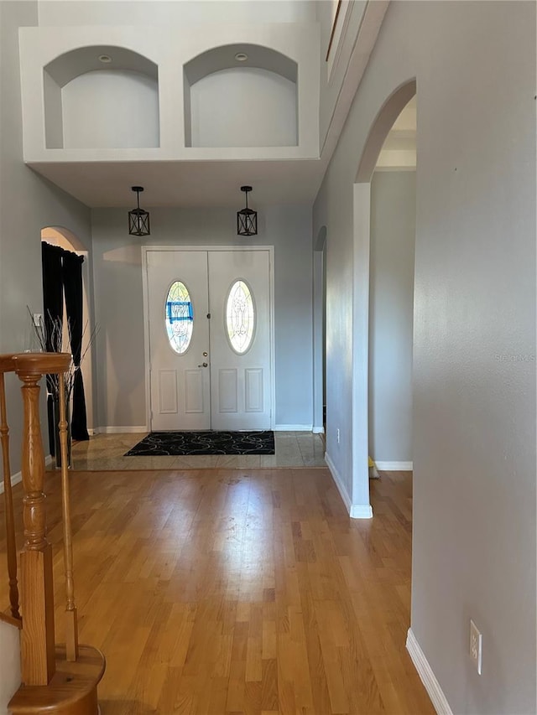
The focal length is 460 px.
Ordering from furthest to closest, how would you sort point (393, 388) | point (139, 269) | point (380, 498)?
point (139, 269) > point (393, 388) > point (380, 498)

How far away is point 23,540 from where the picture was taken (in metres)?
2.83

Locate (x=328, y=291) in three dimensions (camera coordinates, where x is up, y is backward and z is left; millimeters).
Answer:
(622, -4332, -563)

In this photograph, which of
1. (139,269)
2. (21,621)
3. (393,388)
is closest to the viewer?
(21,621)

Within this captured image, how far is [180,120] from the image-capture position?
414 cm

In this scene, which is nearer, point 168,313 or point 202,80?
point 202,80

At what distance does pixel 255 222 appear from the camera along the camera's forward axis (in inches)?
219

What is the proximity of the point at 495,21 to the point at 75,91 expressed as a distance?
4553 millimetres

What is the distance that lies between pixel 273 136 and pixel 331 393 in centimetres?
258

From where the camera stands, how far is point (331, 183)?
4.12 meters

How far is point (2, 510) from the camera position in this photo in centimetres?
341

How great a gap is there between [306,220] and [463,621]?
16.8 feet

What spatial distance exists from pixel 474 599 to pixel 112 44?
485 cm

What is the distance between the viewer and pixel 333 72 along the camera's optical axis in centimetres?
319

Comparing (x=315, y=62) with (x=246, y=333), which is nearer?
(x=315, y=62)

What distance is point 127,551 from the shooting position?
280 centimetres

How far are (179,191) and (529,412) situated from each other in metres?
4.79

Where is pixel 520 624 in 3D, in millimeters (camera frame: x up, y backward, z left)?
(-626, -1079, -590)

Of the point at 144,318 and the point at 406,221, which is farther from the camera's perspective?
the point at 144,318

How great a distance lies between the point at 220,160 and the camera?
418 centimetres

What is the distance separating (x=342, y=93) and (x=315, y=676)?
3152mm

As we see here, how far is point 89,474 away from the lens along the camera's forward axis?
4324 millimetres

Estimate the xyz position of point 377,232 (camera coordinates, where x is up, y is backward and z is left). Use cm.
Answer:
(112, -414, -97)
